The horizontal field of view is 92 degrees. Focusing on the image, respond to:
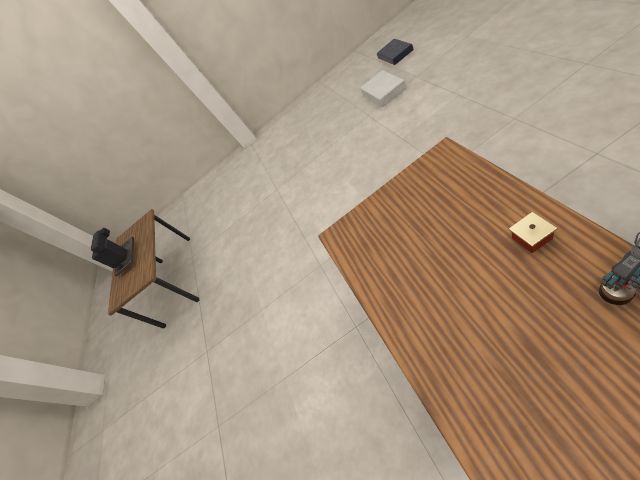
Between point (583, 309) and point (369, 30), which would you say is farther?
point (369, 30)

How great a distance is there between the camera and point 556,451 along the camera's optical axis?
1.170 m

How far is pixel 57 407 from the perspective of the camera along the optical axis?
3.883 m

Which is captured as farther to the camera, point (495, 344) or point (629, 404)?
point (495, 344)

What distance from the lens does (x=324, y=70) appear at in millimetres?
5349

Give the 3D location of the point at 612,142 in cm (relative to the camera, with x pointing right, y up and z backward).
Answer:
(231.6, 77.2, -243.7)

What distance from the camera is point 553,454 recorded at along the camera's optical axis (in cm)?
117.0

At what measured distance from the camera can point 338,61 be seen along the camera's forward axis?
5346 mm

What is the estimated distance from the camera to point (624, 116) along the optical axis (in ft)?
8.187

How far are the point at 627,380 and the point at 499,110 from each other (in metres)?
2.786

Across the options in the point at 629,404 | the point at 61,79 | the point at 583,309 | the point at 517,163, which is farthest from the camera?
the point at 61,79

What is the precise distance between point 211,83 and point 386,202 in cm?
402.9

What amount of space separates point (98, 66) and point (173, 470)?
16.242 ft

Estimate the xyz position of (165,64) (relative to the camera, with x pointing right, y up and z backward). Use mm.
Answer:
(-2225, 2528, -4433)

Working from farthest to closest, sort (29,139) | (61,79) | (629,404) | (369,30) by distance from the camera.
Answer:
(369,30), (29,139), (61,79), (629,404)

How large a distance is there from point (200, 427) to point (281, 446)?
964 mm

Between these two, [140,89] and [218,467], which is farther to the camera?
[140,89]

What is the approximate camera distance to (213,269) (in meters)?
4.115

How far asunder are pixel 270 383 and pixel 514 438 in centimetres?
207.4

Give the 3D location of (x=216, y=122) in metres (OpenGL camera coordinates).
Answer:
(-1.746, 1.982, -5.192)

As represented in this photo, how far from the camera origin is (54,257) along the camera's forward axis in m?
5.249

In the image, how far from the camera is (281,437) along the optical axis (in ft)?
8.277

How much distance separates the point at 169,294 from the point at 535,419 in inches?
168.43
